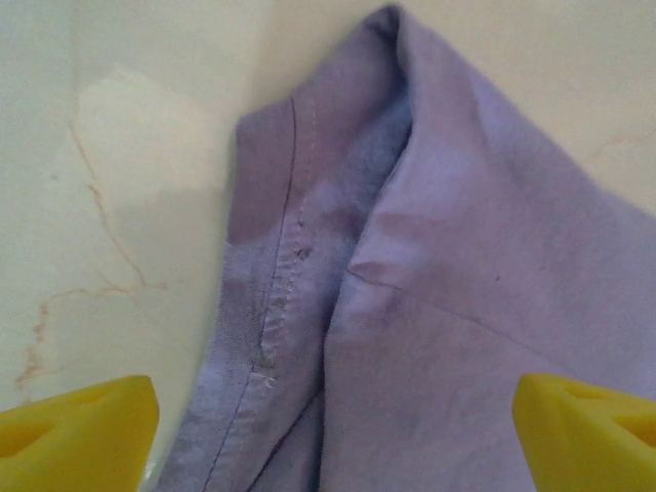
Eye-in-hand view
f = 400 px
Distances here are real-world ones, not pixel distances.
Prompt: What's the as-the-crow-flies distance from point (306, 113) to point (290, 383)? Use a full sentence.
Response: The real-world distance between point (306, 113) and point (290, 383) is approximately 85 millimeters.

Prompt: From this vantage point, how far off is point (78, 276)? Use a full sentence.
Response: From the lens, point (78, 276) is about 109 millimeters away.

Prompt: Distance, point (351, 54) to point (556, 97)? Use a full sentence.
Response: The distance from point (351, 54) to point (556, 97) is 92 millimeters.

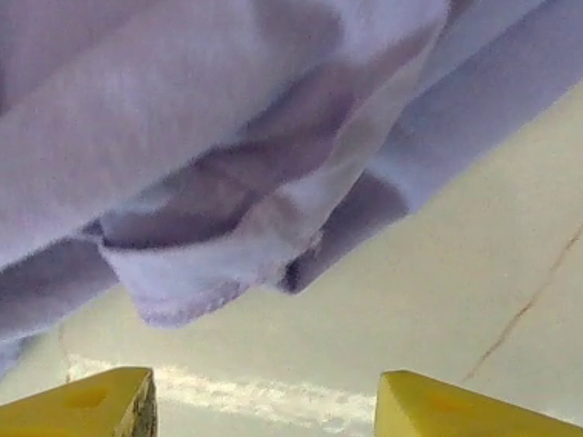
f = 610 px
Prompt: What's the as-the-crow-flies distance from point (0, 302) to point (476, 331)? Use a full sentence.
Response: The real-world distance between point (0, 302) and point (476, 331) is approximately 139 millimeters.

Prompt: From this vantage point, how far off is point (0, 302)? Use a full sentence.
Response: From the lens, point (0, 302) is about 182 millimeters away.

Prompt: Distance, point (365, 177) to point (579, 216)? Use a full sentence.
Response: The distance from point (365, 177) to point (579, 216) is 52 millimeters.

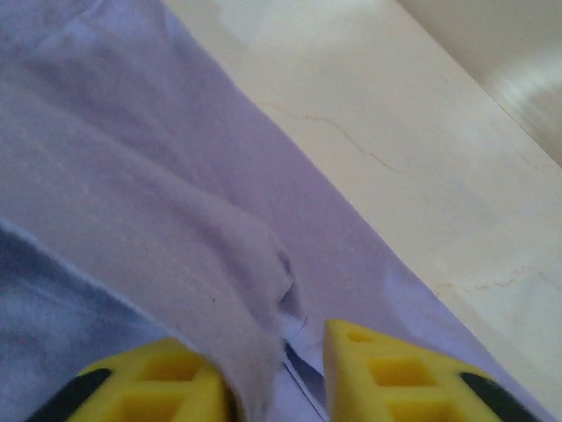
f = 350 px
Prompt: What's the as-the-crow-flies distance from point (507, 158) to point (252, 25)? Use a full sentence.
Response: The real-world distance between point (507, 158) and point (252, 25) is approximately 328 millimeters.

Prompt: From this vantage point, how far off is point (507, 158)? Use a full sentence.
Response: From the lens, point (507, 158) is about 404 millimeters away.

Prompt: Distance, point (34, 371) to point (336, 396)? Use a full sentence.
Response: The distance from point (34, 371) to point (336, 396) is 120 millimeters.

